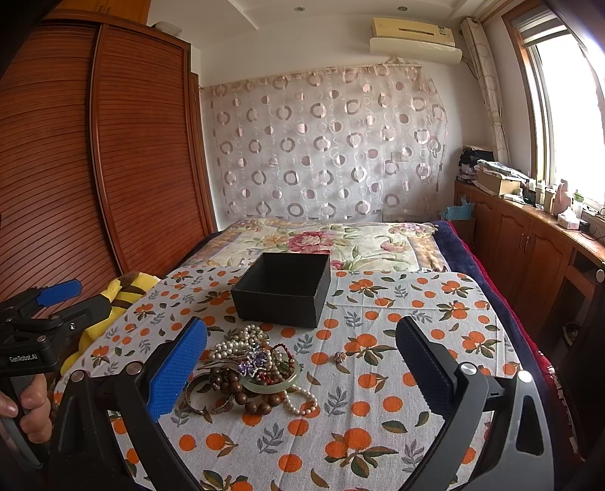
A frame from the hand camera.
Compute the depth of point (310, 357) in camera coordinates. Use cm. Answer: About 27.2 centimeters.
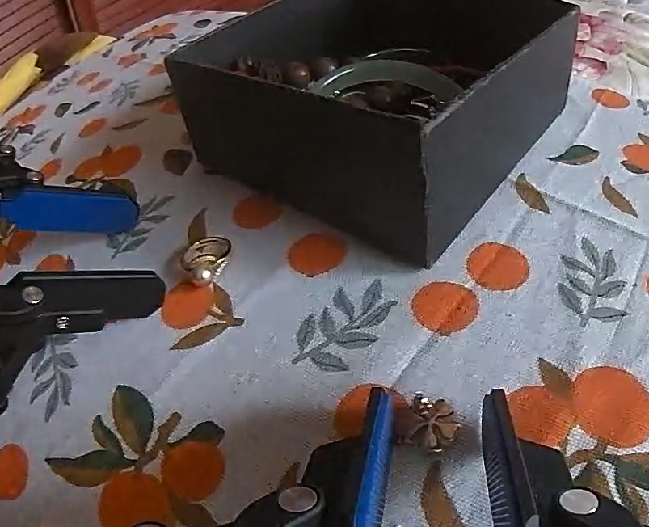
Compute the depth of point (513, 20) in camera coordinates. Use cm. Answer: About 19.7 centimeters.
